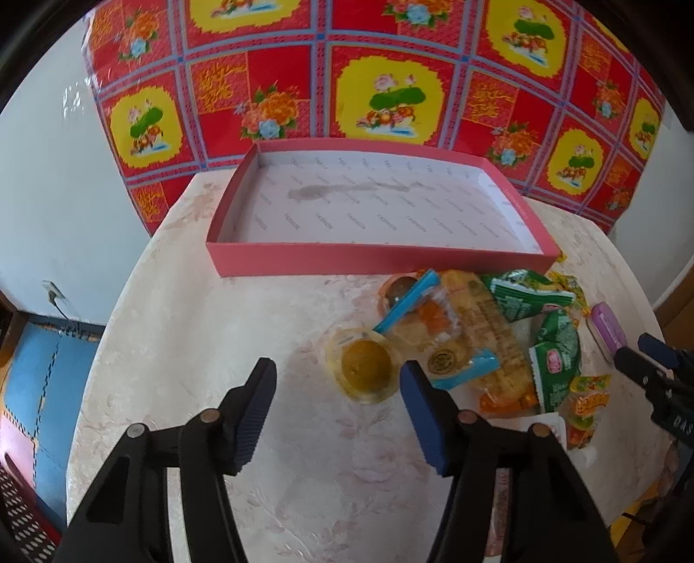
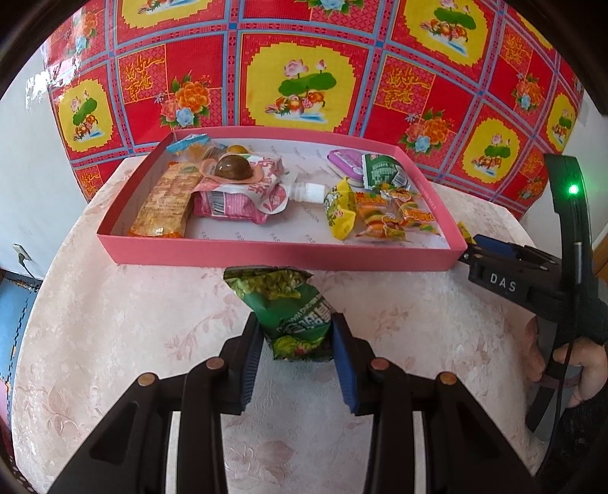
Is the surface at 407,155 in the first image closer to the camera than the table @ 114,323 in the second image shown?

No

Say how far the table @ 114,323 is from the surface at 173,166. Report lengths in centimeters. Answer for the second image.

14.5 cm

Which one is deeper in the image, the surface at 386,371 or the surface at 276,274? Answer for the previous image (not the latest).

The surface at 276,274

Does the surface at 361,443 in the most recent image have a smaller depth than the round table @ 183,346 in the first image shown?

Yes

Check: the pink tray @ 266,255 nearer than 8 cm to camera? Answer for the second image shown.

No

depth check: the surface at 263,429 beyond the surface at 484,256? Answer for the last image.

No

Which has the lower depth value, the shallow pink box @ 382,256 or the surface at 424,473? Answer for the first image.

The surface at 424,473

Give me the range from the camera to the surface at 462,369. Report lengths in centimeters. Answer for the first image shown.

11.9 cm

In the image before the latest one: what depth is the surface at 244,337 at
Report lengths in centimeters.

15.0 cm

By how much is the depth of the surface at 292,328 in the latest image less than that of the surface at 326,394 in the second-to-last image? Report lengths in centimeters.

3.0 cm

